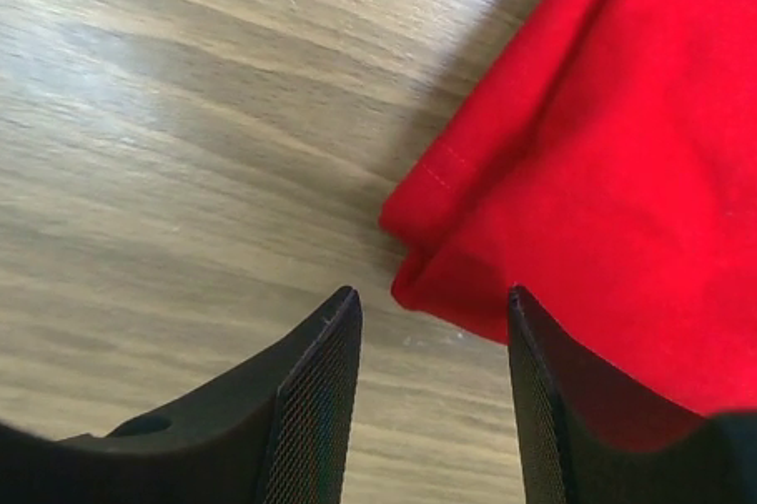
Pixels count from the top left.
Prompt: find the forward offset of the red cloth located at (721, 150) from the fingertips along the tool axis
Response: It's 3.8 centimetres.

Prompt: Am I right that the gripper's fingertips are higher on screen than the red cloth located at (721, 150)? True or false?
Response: False.

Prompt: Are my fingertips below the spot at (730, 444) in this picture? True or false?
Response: False.

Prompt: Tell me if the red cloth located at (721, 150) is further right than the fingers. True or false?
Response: true

